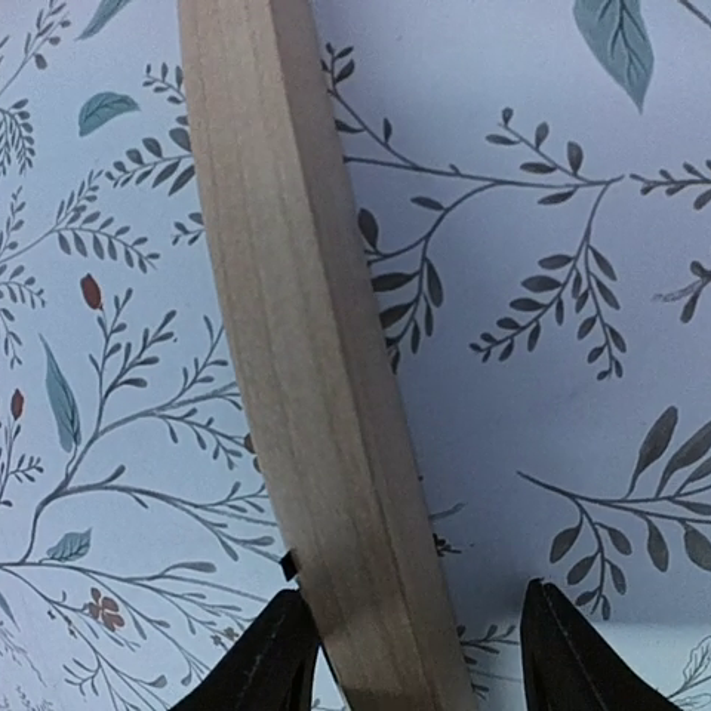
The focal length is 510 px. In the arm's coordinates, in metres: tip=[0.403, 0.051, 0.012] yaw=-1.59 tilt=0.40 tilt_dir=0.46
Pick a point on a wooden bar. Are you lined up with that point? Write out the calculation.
Wooden bar: at (296, 299)
Spot straight below the gripper: (416, 611)
Gap right in the picture ≈ -0.015 m
Gap up in the picture ≈ 0.062 m
Picture right, in the arm's axes = (cos(yaw), sin(yaw)) = (cos(-1.59), sin(-1.59)) = (-0.019, -1.000)
Picture up, in the arm's axes = (-sin(yaw), cos(yaw)) = (1.000, -0.019)
Move = gap right × picture right + gap up × picture up = -0.015 × (-0.019, -1.000) + 0.062 × (1.000, -0.019) = (0.062, 0.014) m
Target = tip + move = (0.403, 0.051) + (0.062, 0.014) = (0.465, 0.065) m
Length of the move = √(0.062² + 0.014²) = 0.064 m
Lined up (within 0.02 m)? 0.064 ≥ 0.02, so no
